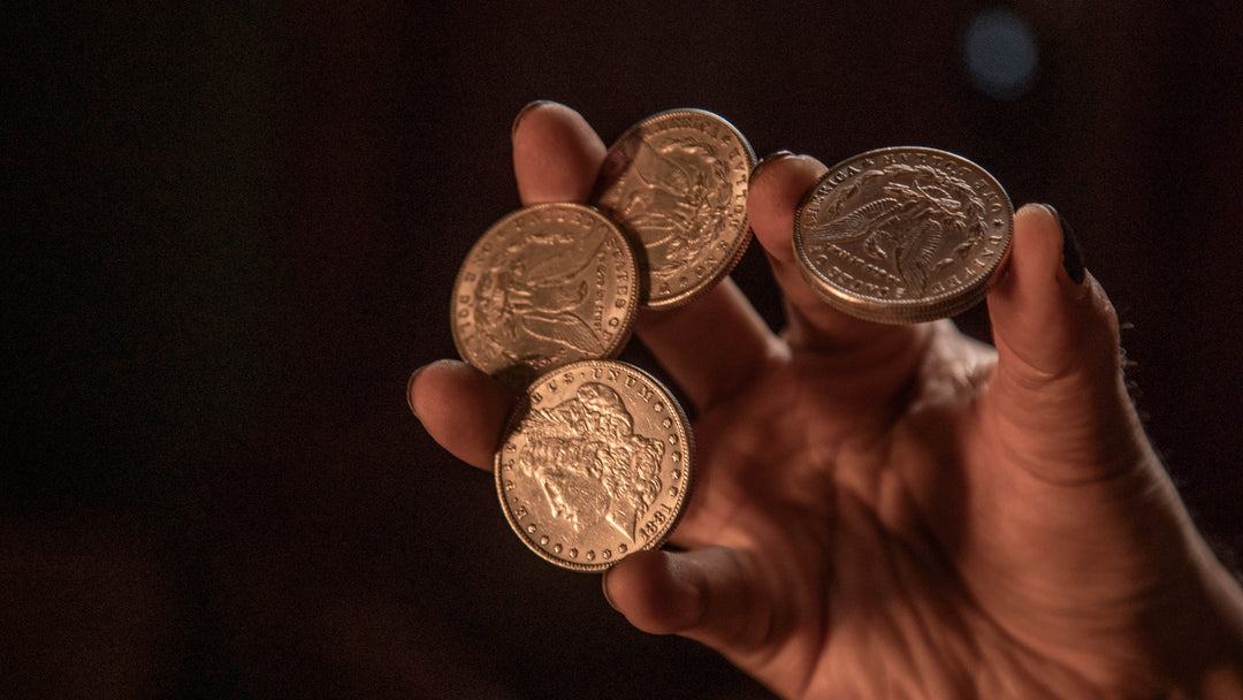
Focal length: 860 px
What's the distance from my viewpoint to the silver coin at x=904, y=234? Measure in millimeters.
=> 149mm
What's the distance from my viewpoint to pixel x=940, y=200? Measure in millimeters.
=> 150mm
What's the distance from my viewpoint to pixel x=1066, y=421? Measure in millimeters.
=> 135mm
